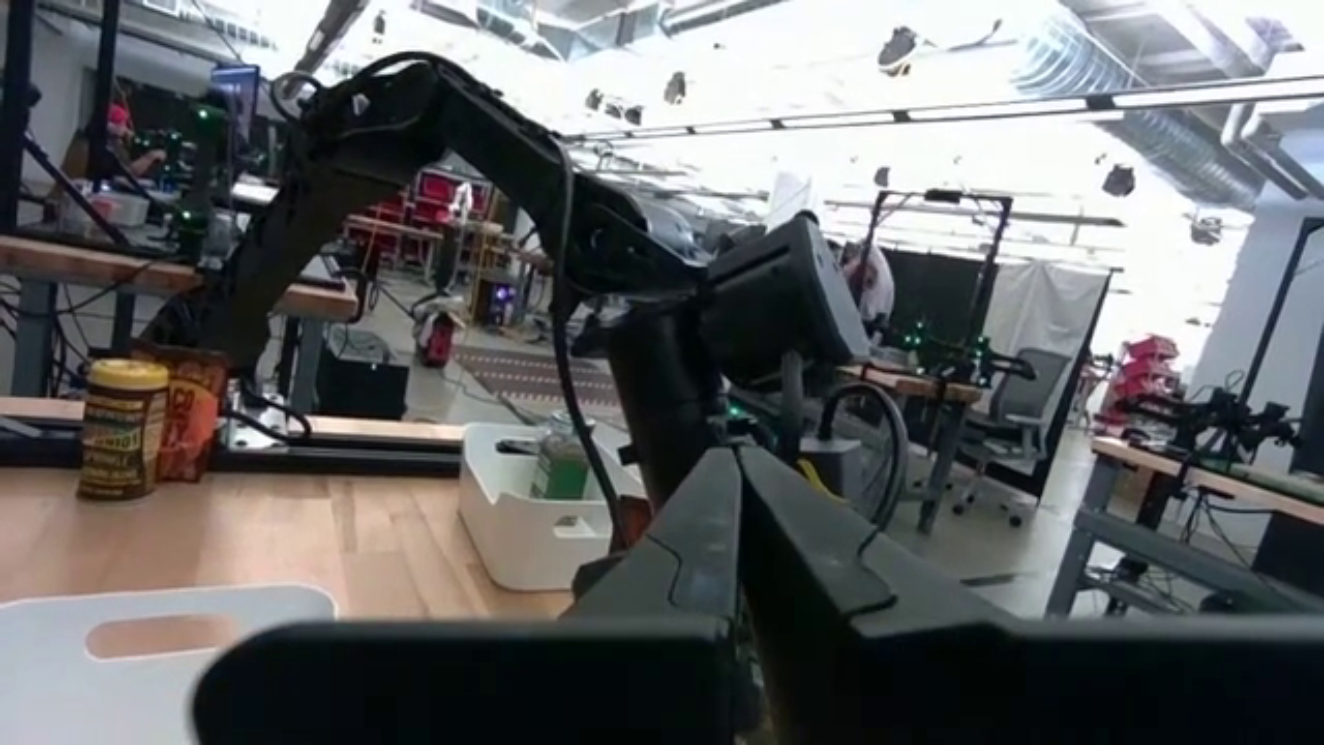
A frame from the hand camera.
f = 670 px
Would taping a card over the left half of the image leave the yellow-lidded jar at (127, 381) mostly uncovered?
No.
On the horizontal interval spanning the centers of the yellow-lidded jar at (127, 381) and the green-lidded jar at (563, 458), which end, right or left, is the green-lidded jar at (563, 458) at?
Right.
